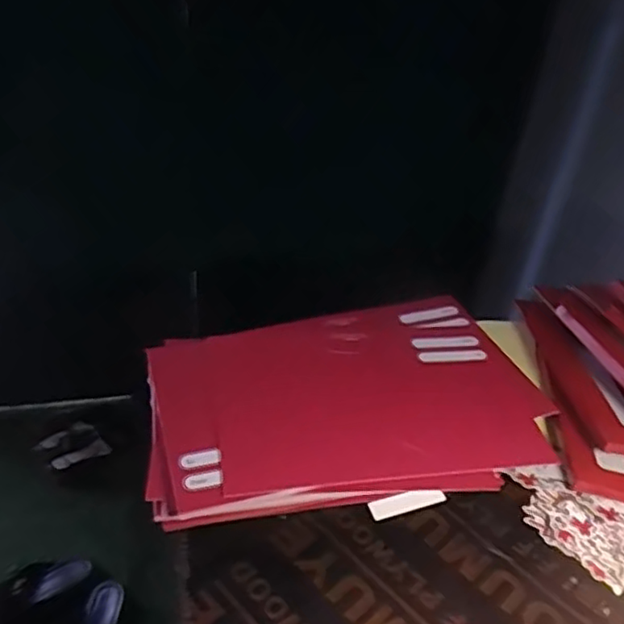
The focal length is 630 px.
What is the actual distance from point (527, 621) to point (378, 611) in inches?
3.86

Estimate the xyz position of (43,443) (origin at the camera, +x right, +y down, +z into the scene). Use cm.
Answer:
(-58.9, 28.9, 137.8)

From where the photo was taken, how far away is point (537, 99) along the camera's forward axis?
1.381 m

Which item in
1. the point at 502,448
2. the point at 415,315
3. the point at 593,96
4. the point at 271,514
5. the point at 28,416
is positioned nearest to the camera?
the point at 271,514

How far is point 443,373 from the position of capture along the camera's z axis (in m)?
0.568

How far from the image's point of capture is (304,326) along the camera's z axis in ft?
1.877

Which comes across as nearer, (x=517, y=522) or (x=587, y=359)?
(x=517, y=522)

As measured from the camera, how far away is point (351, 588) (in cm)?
41.4

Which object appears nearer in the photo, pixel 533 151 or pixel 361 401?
pixel 361 401

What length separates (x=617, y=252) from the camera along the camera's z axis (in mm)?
1254

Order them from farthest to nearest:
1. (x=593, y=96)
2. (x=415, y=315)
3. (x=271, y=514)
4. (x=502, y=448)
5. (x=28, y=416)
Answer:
(x=28, y=416) > (x=593, y=96) > (x=415, y=315) > (x=502, y=448) > (x=271, y=514)

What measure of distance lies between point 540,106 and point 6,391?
1.373 meters

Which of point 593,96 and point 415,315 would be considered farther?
point 593,96

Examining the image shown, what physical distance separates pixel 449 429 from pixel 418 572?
0.138 meters

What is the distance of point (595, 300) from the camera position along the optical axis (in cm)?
57.6

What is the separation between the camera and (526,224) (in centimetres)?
149.5

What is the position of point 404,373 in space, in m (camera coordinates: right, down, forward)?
(0.083, 0.056, 0.565)

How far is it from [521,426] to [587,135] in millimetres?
955

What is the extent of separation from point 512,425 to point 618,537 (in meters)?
0.117

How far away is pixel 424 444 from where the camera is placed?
528 mm

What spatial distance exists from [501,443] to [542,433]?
1.40 inches

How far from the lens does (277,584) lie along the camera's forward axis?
41.2 cm

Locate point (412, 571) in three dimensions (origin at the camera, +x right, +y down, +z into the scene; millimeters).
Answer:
(69, 178, 431)
